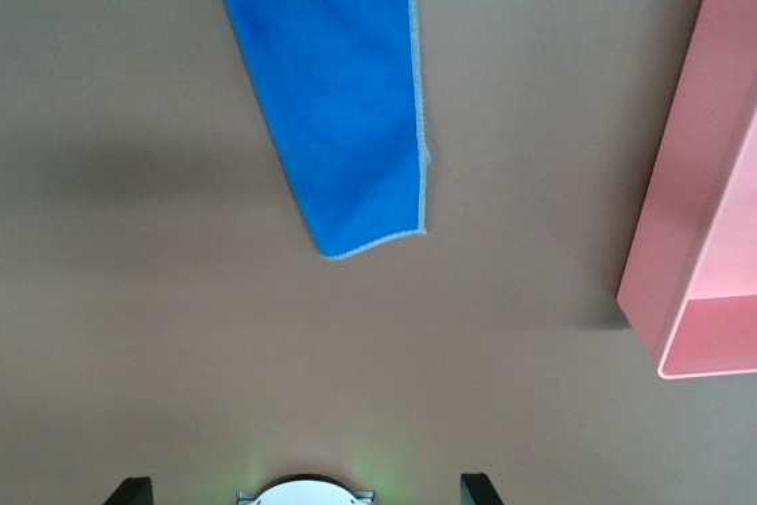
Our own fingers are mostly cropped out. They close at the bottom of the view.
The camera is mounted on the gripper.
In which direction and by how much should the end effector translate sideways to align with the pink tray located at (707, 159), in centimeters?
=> 28.0 cm right
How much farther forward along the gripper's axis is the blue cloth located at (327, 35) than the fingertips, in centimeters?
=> 24.6 cm
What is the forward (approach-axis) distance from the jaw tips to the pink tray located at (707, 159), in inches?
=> 9.0 in
